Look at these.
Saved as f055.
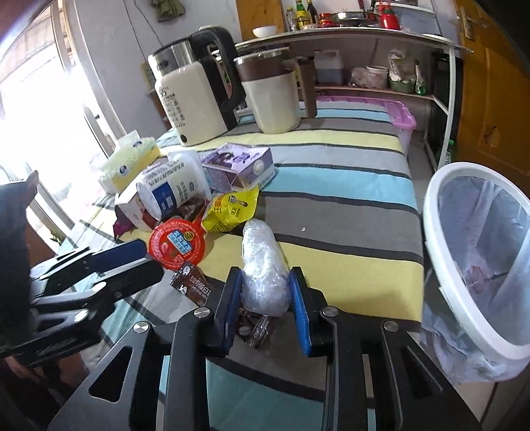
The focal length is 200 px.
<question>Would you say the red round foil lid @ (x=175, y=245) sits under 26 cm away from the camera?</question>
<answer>Yep.</answer>
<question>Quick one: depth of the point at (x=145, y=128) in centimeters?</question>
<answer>Close to 114.1 cm.</answer>
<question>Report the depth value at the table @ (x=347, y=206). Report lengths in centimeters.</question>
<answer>The table @ (x=347, y=206) sits about 17.0 cm away.</answer>
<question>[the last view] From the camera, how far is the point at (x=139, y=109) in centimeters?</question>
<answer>Roughly 104.6 cm.</answer>
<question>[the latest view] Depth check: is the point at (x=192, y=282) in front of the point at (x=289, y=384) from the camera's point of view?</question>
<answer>Nope.</answer>
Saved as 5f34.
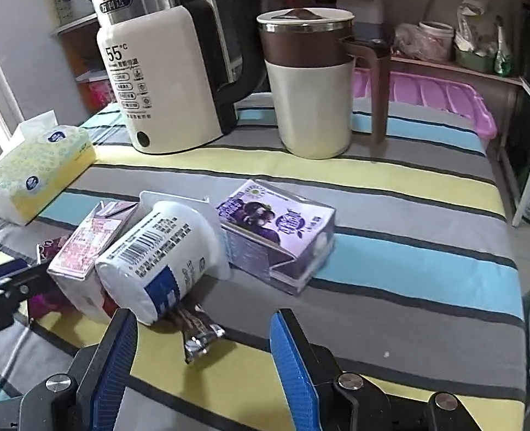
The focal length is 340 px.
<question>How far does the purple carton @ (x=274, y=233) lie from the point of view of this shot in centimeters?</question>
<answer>20.0 cm or so.</answer>
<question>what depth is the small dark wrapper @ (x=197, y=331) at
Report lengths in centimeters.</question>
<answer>17.3 cm or so.</answer>
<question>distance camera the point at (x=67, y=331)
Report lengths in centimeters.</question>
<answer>Depth: 19.7 cm.</answer>
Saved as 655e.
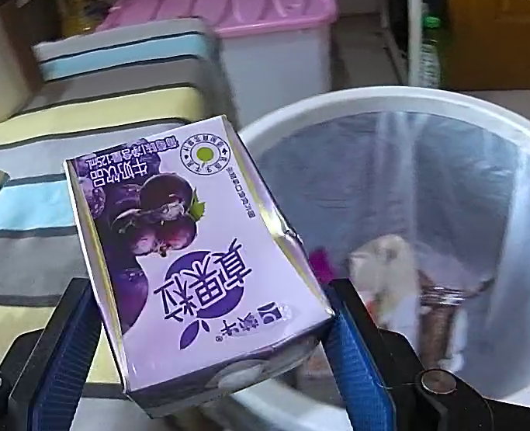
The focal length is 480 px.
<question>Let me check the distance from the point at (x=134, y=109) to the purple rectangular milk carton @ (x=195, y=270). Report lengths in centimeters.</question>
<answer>roughly 27.4 cm</answer>
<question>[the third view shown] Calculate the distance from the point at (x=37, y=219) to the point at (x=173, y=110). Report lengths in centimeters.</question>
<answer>Around 13.2 cm, point to point.</answer>
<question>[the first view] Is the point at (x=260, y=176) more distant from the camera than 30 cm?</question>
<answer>Nope.</answer>
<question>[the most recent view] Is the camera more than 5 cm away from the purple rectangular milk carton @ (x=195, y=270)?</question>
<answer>Yep.</answer>
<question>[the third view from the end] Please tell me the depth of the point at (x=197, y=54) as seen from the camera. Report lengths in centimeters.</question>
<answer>I'd say 26.0 cm.</answer>
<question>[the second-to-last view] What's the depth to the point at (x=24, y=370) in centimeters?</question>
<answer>I'd say 17.0 cm.</answer>
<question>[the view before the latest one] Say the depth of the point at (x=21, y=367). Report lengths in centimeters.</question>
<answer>I'd say 17.1 cm.</answer>
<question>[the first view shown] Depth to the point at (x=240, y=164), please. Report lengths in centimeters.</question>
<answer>Its depth is about 19.1 cm.</answer>
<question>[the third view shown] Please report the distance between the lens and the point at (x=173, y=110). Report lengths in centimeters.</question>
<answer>Approximately 34.9 cm.</answer>
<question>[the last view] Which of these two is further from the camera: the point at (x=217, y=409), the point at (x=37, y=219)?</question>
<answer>The point at (x=37, y=219) sits farther back.</answer>
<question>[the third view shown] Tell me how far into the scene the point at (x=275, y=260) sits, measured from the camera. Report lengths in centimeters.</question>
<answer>I'd say 11.6 cm.</answer>
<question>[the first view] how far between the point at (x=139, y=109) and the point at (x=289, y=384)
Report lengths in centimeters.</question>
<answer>Around 155.4 cm, point to point.</answer>
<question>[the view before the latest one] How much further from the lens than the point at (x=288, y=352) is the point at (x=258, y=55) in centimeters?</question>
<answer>The gap is 20.3 cm.</answer>
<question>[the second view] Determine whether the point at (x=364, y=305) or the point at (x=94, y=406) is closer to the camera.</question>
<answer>The point at (x=94, y=406) is nearer the lens.</answer>
